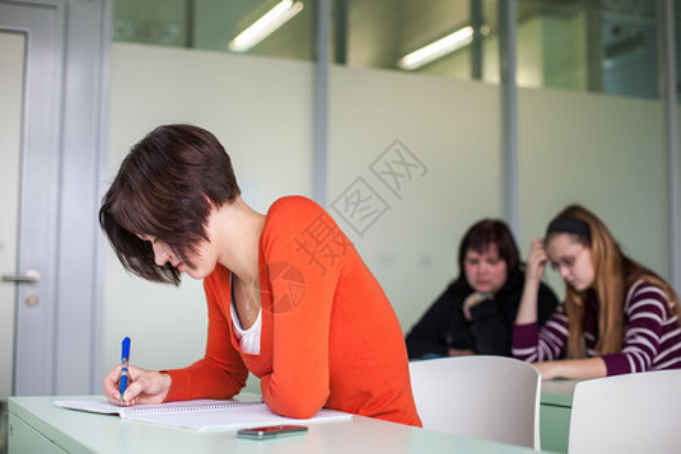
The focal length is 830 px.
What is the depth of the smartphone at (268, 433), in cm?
111.1
